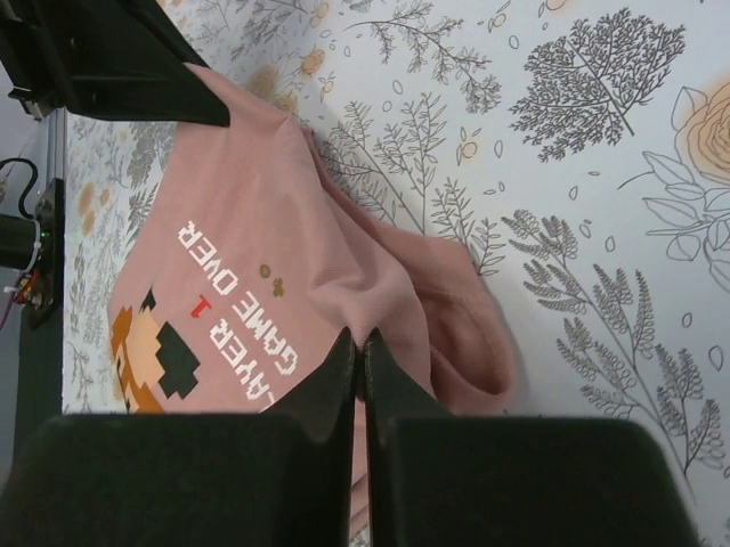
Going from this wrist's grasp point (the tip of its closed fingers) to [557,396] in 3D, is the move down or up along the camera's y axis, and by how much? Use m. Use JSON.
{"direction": "down", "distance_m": 0.023}

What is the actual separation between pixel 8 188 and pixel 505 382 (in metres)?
0.89

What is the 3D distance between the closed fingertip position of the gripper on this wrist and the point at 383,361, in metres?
0.04

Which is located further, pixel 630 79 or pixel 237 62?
pixel 237 62

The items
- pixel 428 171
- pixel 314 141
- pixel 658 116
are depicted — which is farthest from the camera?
pixel 314 141

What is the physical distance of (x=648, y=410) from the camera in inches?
5.57

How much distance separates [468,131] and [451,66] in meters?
0.04

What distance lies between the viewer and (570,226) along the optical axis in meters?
0.17

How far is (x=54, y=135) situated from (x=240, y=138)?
0.57 meters

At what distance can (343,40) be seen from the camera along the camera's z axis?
276mm

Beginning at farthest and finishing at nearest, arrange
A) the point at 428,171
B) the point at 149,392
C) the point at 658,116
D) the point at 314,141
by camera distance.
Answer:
the point at 314,141 → the point at 149,392 → the point at 428,171 → the point at 658,116

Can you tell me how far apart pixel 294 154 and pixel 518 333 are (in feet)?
0.45

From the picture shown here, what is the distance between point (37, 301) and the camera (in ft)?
1.70

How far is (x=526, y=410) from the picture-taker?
0.17 m

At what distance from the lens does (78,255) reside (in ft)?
1.58

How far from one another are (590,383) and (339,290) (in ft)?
0.30

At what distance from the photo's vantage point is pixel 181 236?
0.26 m

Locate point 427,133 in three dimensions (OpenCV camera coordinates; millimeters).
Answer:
(30, -71, 220)

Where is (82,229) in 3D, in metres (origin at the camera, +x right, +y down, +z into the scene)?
(-0.313, -0.054, 0.491)

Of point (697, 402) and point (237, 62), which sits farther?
point (237, 62)

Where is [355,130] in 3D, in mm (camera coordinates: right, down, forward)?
(-6, -84, 252)

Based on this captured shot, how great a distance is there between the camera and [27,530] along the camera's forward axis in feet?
0.10

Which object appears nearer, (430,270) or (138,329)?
(430,270)

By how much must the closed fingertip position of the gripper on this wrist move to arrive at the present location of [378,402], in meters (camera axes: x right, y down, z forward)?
(0.004, 0.004, -0.064)

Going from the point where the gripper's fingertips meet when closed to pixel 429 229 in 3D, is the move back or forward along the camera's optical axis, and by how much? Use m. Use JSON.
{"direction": "forward", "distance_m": 0.059}

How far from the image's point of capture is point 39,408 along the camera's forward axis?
0.46m

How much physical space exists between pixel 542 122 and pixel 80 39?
229 millimetres
